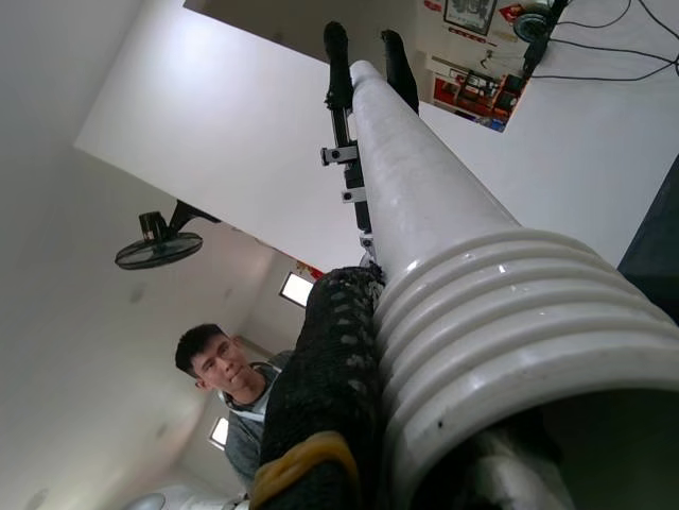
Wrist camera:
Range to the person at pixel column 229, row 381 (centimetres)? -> Seen from the camera, the person at pixel column 229, row 381 lies at a depth of 114.0 cm.
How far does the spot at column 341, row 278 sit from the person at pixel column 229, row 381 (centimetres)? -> The direct distance between the person at pixel column 229, row 381 and the spot at column 341, row 278 works out to 114.9 cm.
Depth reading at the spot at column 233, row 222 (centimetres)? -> The distance between the lens and the spot at column 233, row 222 is 138.4 cm.
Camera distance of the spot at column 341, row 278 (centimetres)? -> The distance between the lens and the spot at column 341, row 278 is 8.4 cm.
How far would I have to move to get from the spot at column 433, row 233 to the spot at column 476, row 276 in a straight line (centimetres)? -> Measured point to point, the spot at column 433, row 233 and the spot at column 476, row 276 are 1.7 cm apart.
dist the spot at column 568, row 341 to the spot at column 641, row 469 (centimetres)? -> A straight line from the spot at column 568, row 341 to the spot at column 641, row 469 would be 4.2 cm long.
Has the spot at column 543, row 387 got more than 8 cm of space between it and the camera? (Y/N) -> N.
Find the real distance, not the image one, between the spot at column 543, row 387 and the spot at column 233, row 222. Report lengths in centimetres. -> A straight line from the spot at column 543, row 387 to the spot at column 233, row 222 would be 137.3 cm long.
